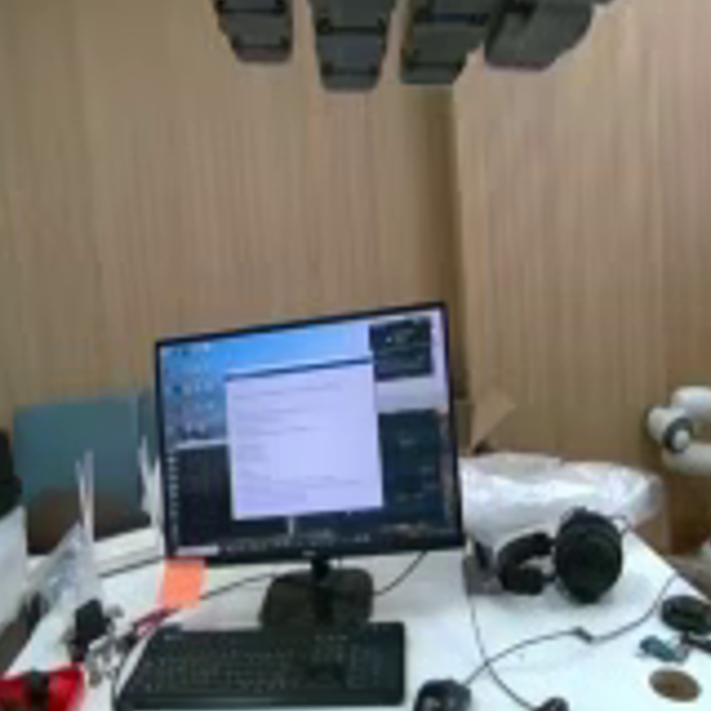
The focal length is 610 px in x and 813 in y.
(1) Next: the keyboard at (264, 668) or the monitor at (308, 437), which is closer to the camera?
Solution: The keyboard
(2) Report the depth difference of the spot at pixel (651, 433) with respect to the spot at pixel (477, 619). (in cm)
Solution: 157.1 centimeters
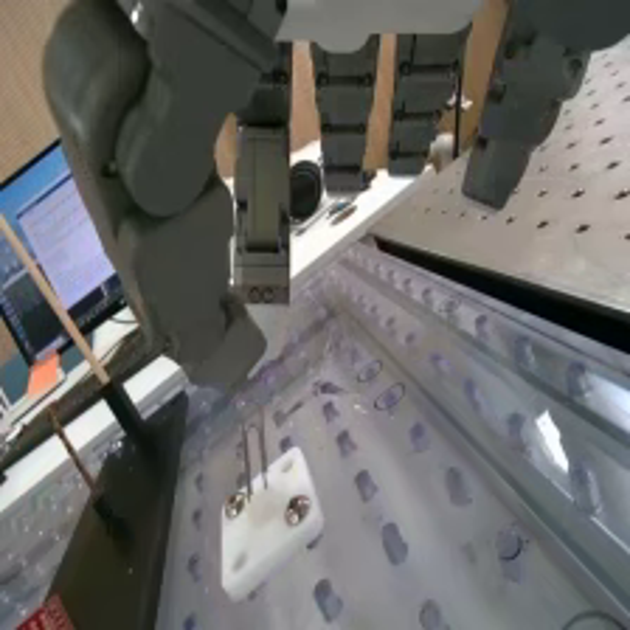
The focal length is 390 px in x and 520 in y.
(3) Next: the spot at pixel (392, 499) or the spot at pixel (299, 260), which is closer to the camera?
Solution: The spot at pixel (392, 499)
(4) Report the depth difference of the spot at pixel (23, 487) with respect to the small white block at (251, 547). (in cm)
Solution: 48.5 centimeters
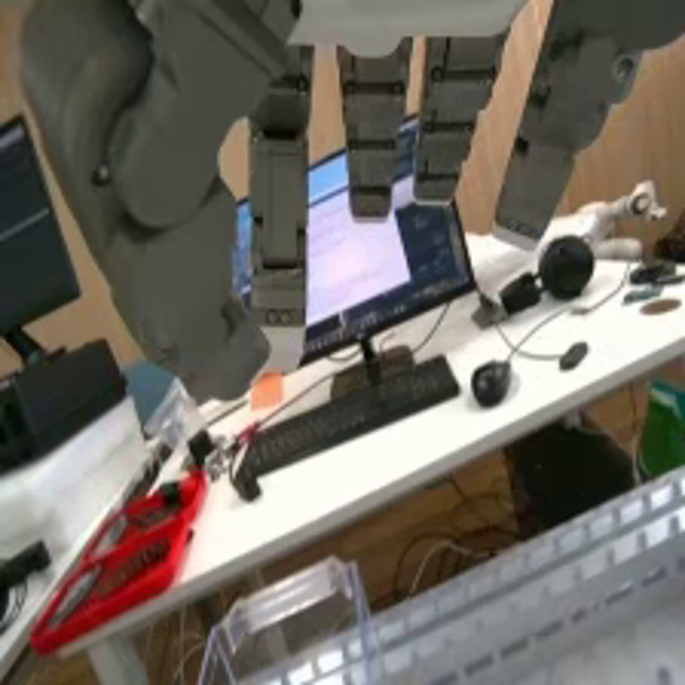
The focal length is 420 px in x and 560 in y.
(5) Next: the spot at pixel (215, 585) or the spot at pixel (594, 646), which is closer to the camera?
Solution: The spot at pixel (594, 646)
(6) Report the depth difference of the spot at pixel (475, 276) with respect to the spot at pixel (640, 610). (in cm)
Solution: 74.8 centimeters
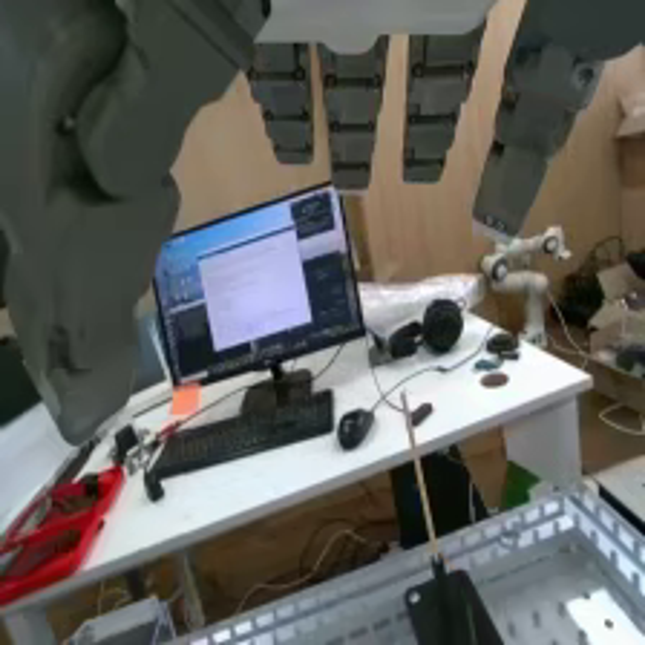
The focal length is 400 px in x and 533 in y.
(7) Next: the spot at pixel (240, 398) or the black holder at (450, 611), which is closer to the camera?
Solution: The black holder at (450, 611)
